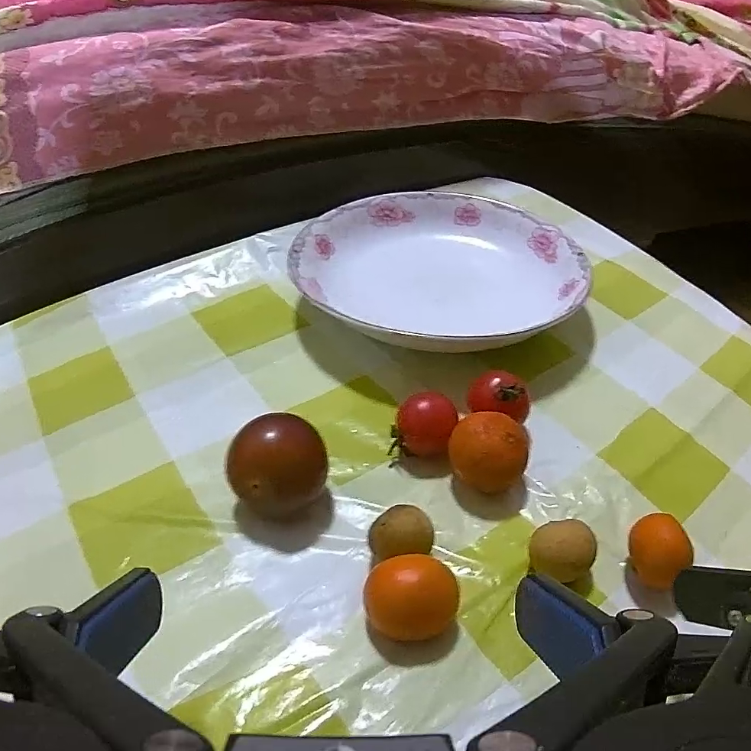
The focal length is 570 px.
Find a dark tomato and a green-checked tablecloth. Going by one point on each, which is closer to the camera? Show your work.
Dark tomato: at (276, 464), depth ≈ 21.5 cm
Green-checked tablecloth: at (43, 464), depth ≈ 25.7 cm
Depths: 21.5 < 25.7
Closer: dark tomato
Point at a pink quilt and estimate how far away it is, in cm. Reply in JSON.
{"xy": [334, 51], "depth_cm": 35.7}
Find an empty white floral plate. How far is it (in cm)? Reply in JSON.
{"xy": [441, 268], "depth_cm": 35.6}
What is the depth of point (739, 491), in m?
0.225
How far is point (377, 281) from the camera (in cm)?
34.8
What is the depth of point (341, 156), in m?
0.402
